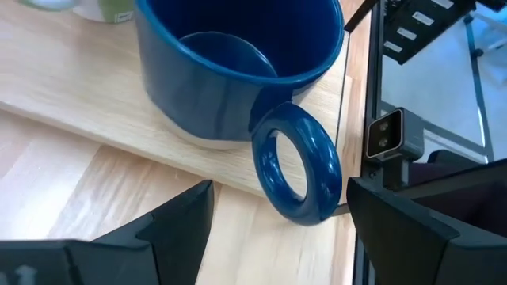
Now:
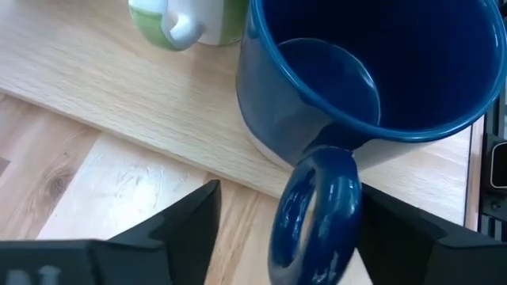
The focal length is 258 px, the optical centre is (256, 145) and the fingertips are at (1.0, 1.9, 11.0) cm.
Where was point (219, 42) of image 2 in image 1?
[104, 18]
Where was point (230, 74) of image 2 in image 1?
[123, 51]
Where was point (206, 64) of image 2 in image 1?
[93, 39]
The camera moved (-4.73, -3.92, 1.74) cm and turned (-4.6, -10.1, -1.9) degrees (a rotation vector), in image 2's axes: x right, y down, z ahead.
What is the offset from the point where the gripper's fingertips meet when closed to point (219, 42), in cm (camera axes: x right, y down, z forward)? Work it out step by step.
In image 1: (104, 18)
Lens distortion: small
Corrected for the turn = (104, 18) rotated by (4.6, 10.1, 1.9) degrees = (159, -1)
Shift in x = 159 - 219 = -60 px
Pixels from centre = 159 - 256 = -97 px
Depth = (focal length * move right - pixels from centre * move ahead) / shift = (258 * (-4.73) - (-97) * 1.74) / (-60) = (-1220.34 - (-168.78)) / (-60) = -1051.56 / (-60) = 17.5 cm
Right of the camera = (x - centre x) * depth / focal length = (219 - 256) * 17.5 / 258 = -2.5 cm
Down from the camera = (y - centre y) * depth / focal length = (42 - 145) * 17.5 / 258 = -7.0 cm
Offset = (right, down, depth) - fingertips = (-2.5, -7.0, 17.5) - (1.0, 1.9, 11.0) = (-3.5, -8.9, 6.5) cm
Between the fingers? no
